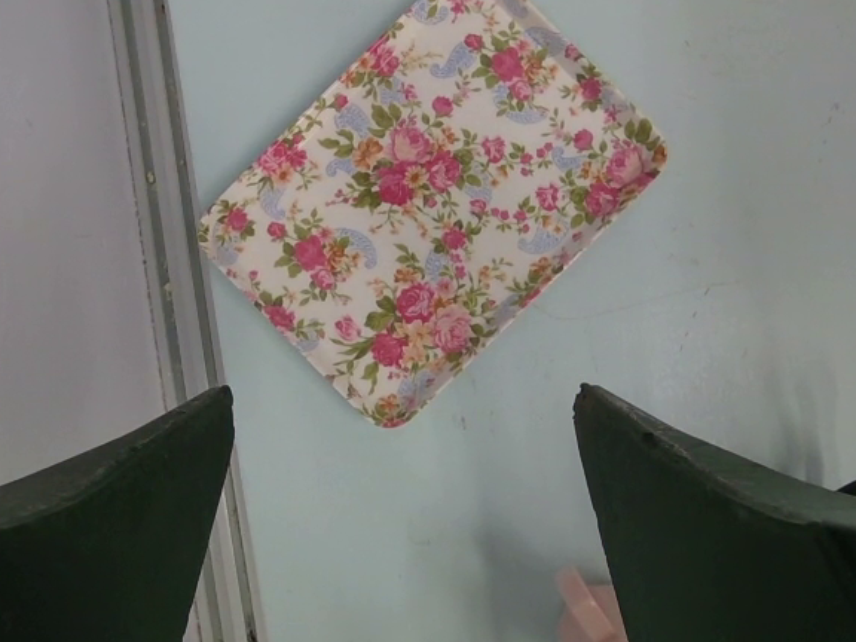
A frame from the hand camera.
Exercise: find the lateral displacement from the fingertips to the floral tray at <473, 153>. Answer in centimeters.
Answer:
5 centimetres right.
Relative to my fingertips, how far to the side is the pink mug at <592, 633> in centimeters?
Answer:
11 centimetres right.
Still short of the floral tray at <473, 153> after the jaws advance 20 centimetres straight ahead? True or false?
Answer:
True.
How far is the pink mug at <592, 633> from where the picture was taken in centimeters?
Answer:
33 centimetres.
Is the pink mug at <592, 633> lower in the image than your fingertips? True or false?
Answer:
True.
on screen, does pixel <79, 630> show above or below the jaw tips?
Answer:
Below.
